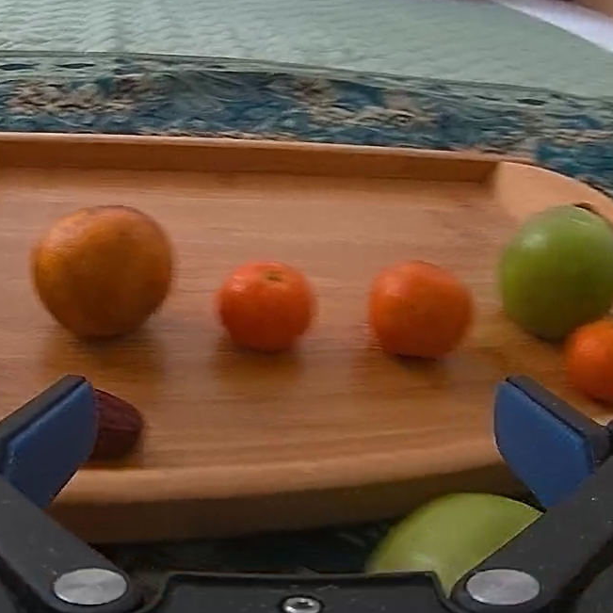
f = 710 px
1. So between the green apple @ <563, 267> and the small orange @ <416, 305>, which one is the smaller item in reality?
small orange
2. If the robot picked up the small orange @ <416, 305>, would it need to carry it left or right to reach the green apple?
right
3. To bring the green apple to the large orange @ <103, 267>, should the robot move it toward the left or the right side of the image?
left
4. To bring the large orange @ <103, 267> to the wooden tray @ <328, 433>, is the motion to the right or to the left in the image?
right
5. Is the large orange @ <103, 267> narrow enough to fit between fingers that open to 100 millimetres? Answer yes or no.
yes
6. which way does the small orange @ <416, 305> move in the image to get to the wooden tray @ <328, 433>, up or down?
down
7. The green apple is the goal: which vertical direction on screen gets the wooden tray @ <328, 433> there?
up
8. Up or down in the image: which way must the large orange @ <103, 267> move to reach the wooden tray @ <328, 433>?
down
